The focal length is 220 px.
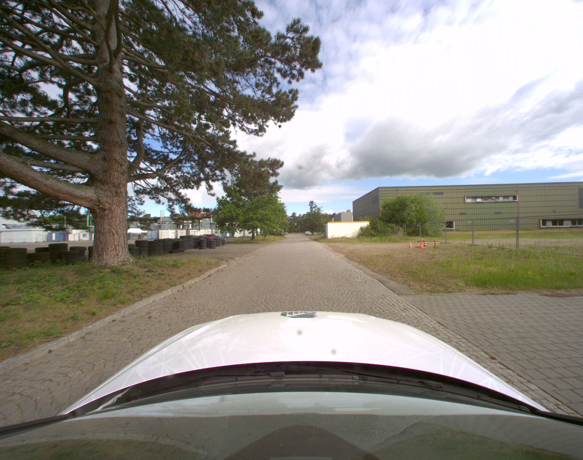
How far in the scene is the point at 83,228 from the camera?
1210 cm

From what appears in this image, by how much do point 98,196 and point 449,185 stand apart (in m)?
55.4

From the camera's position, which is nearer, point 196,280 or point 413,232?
point 196,280

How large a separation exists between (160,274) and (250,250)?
1169 cm

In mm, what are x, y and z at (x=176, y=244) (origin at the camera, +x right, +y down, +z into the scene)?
(-9623, 1283, 17681)

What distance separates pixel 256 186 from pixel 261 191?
1.89 feet

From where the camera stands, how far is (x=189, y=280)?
6.96 meters

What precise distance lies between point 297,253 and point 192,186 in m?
9.30

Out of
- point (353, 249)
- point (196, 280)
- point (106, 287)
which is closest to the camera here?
point (106, 287)

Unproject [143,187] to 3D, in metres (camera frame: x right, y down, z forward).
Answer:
(-9.94, -2.68, 14.25)

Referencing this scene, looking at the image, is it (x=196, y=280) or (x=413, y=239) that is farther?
(x=413, y=239)

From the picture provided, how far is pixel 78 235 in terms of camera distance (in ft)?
230

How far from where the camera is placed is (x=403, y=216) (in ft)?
100.0

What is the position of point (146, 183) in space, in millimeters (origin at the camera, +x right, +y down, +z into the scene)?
(-9087, -2706, 13262)

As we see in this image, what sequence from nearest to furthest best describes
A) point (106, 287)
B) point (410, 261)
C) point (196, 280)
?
point (106, 287) < point (196, 280) < point (410, 261)

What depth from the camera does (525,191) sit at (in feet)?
150

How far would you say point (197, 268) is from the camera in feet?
27.5

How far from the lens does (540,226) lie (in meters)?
45.5

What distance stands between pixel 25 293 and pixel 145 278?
2.24 m

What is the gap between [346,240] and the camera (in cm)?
2833

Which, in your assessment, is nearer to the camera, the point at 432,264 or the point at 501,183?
the point at 432,264

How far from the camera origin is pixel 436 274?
7089mm

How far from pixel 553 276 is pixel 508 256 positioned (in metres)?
5.69
